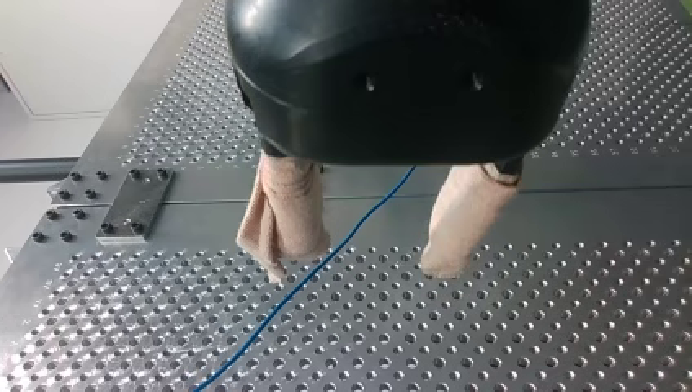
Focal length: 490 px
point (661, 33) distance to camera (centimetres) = 67
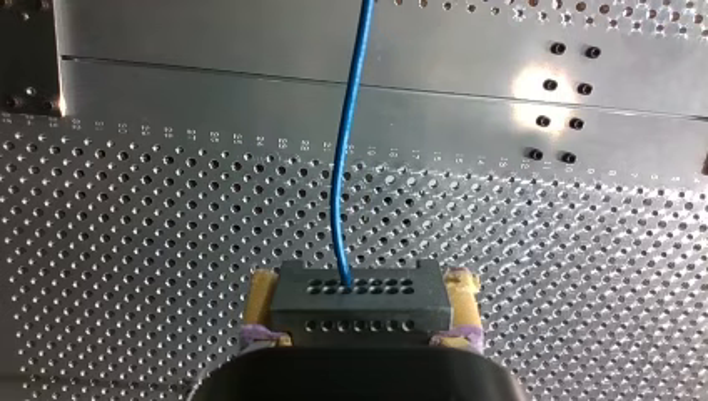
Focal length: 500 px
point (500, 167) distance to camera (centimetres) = 46
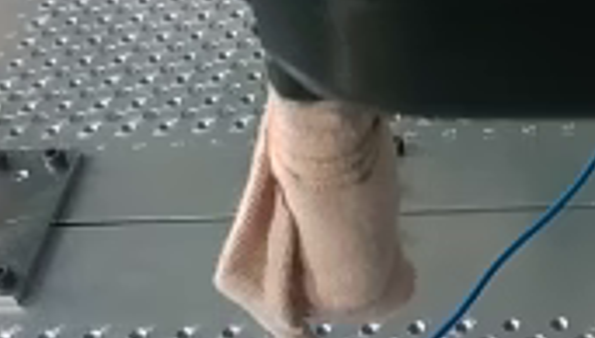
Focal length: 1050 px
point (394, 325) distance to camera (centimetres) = 44
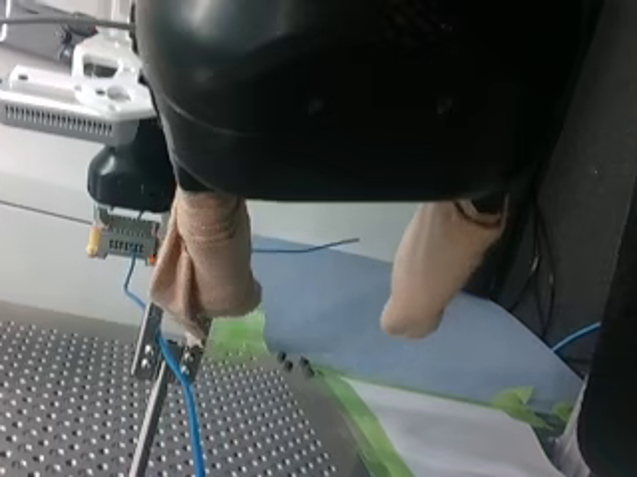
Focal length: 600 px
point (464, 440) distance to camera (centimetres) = 66
